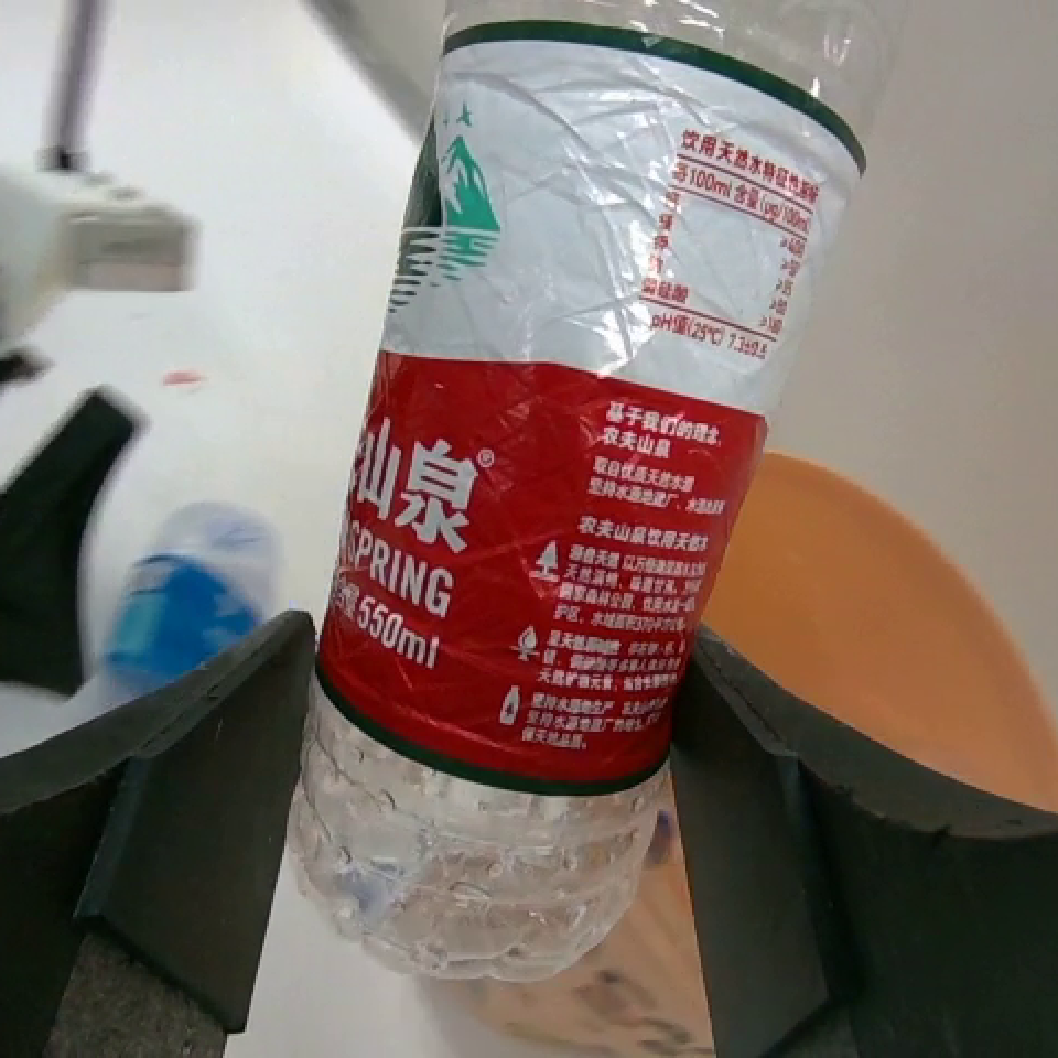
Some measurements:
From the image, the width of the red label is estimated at 5 centimetres.
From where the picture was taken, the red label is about 11 centimetres away.
